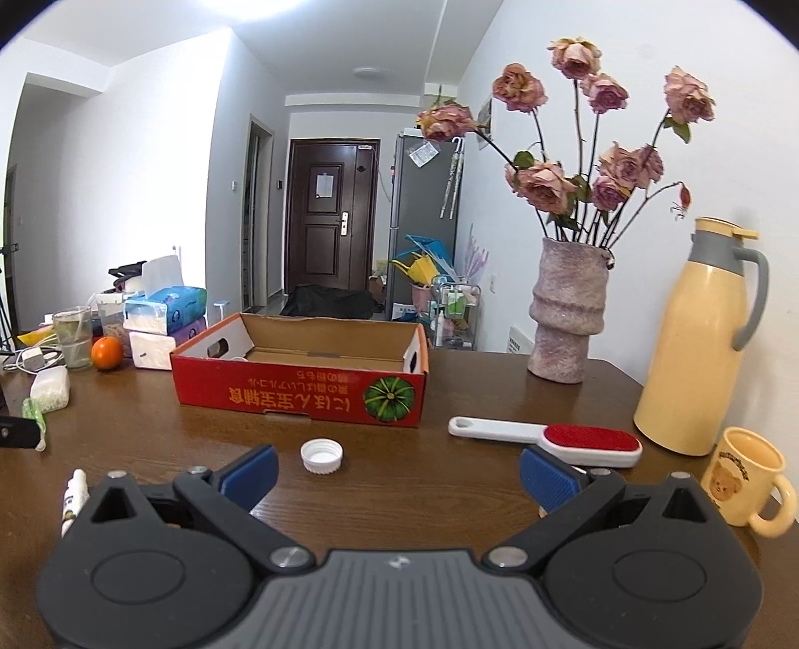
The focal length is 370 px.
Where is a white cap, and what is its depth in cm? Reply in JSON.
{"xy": [322, 456], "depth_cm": 34.4}
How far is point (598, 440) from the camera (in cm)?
37.1
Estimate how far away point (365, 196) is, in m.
4.426
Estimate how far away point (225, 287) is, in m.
2.996
